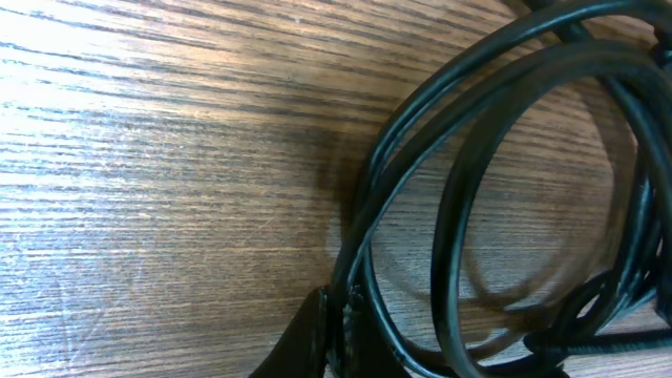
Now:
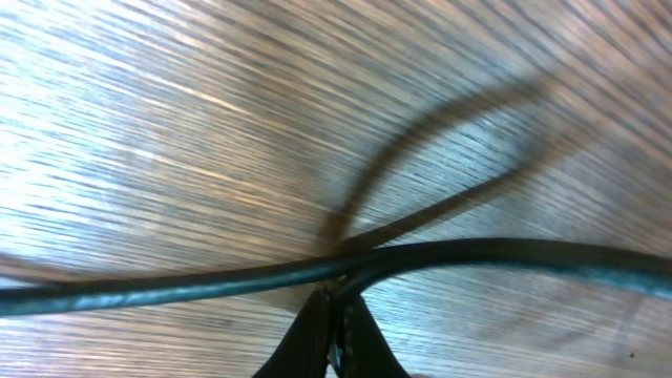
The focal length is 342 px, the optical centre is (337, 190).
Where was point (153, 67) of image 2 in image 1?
out of view
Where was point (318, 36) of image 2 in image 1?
out of view
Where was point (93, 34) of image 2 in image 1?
out of view
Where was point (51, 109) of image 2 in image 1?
out of view
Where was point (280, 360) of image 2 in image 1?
on the gripper
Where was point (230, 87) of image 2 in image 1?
out of view
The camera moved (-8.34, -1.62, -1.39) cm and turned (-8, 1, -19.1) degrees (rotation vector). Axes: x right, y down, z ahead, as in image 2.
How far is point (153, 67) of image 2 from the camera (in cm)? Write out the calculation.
Same point in image 1: out of view, so can't triangulate
Depth by eye ≈ 6.0 cm
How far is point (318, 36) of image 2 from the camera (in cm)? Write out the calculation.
Same point in image 1: out of view, so can't triangulate
Depth by eye ≈ 6.3 cm
